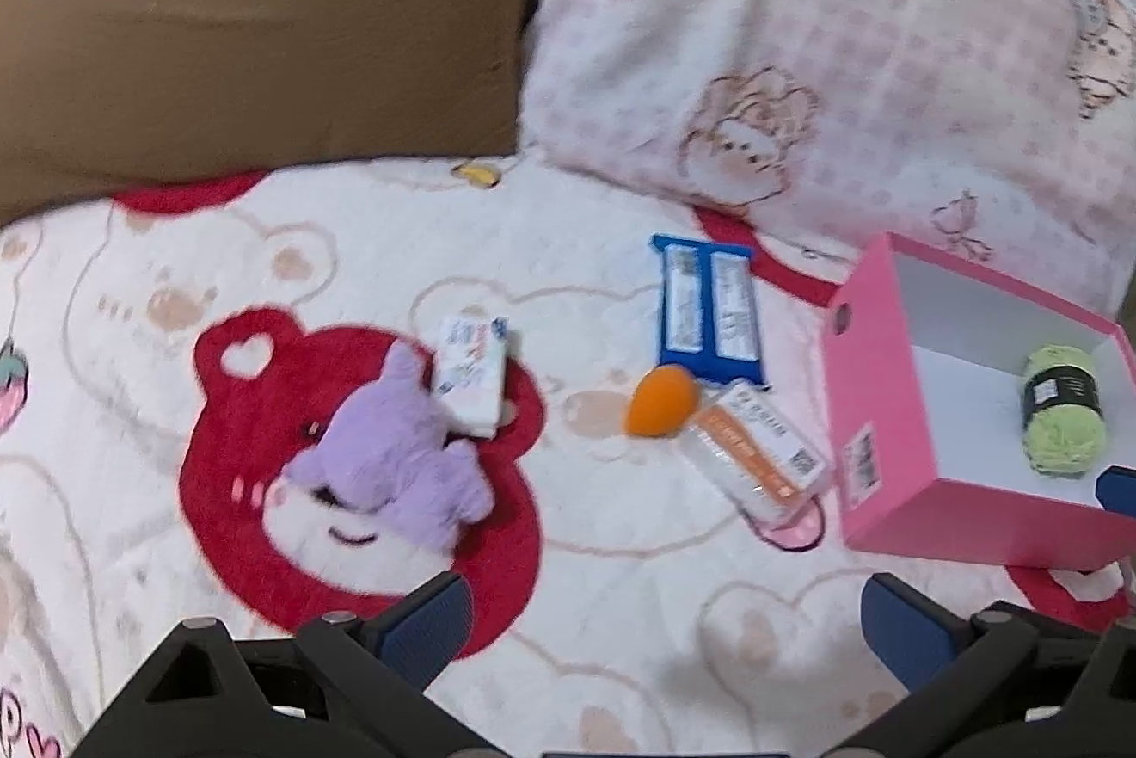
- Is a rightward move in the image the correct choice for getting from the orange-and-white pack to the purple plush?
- no
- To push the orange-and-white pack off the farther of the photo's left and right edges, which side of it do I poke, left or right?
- right
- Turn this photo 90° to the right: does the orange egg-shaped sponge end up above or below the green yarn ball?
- above
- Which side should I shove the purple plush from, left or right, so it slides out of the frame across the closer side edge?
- right
